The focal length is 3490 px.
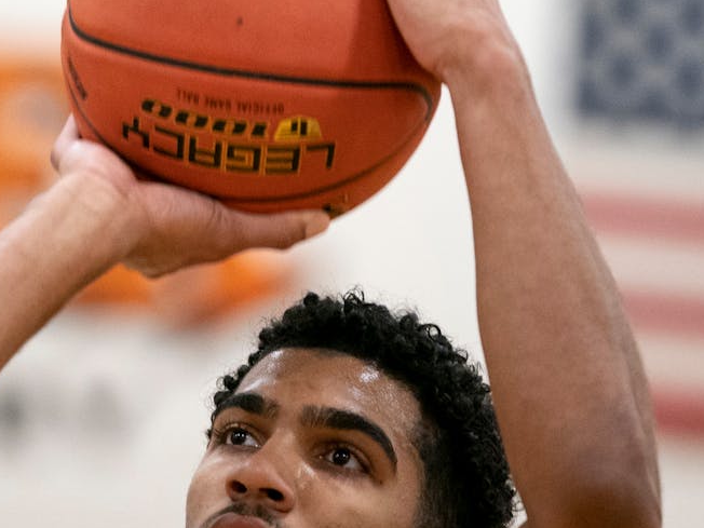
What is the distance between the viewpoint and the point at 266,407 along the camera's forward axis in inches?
209

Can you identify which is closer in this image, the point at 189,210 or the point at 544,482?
the point at 544,482

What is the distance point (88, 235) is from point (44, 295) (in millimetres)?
136

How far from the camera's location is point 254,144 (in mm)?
4947

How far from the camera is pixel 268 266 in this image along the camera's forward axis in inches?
539

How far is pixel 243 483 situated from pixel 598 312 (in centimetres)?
80

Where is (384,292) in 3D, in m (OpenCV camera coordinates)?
(0.12, 0.10, 13.03)

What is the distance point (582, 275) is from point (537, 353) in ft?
0.51

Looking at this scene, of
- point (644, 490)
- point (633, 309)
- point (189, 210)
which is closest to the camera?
point (644, 490)

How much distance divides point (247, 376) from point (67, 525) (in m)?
7.57

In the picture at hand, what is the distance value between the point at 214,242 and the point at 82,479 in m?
8.14

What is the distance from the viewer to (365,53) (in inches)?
194

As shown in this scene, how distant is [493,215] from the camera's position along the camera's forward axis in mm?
4578

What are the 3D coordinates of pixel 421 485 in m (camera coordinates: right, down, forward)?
(0.11, 0.34, 5.42)

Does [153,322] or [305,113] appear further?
[153,322]

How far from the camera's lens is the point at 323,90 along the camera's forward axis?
489 centimetres

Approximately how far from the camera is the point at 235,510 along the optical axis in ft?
16.5

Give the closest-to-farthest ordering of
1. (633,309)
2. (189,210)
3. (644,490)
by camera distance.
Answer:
(644,490)
(189,210)
(633,309)

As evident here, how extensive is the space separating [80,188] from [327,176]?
0.39m

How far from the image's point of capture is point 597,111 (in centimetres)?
1347

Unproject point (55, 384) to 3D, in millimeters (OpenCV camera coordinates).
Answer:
(-1135, 463, 13334)

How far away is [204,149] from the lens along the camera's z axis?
4.99m

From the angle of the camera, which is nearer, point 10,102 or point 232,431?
point 232,431
